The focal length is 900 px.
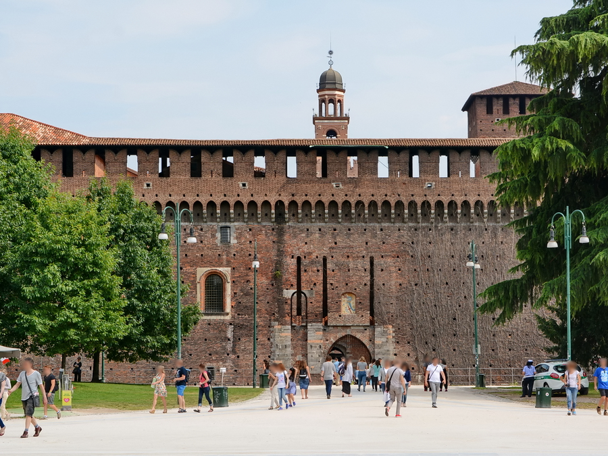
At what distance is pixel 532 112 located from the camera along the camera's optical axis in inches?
1317

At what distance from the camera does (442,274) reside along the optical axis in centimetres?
4499

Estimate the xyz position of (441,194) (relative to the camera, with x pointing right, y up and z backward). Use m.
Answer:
(6.88, 1.66, -44.80)

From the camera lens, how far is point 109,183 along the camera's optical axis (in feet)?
143

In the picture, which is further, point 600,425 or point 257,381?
point 257,381

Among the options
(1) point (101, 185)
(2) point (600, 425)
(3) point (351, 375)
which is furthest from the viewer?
(1) point (101, 185)

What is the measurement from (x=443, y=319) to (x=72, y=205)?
791 inches

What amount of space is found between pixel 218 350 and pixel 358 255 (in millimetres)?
8378

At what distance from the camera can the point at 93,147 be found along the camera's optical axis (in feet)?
145

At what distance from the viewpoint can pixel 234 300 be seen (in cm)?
4455

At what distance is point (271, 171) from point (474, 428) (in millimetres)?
29038

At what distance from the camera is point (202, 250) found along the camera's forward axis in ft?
147

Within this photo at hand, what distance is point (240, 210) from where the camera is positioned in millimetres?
45077

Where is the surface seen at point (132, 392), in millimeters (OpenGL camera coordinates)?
(-5710, -5454, -29955)

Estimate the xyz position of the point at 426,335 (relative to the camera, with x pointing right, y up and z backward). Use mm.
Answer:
(6107, -5350, -44600)

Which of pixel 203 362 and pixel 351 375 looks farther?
pixel 203 362

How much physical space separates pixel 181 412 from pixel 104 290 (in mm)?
10665

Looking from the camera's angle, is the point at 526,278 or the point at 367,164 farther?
the point at 367,164

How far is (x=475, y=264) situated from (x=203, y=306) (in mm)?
14658

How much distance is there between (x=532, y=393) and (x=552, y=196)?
22.4 ft

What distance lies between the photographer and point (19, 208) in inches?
1234

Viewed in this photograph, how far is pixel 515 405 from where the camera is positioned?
2476cm

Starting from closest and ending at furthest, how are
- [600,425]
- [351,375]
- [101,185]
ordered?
1. [600,425]
2. [351,375]
3. [101,185]
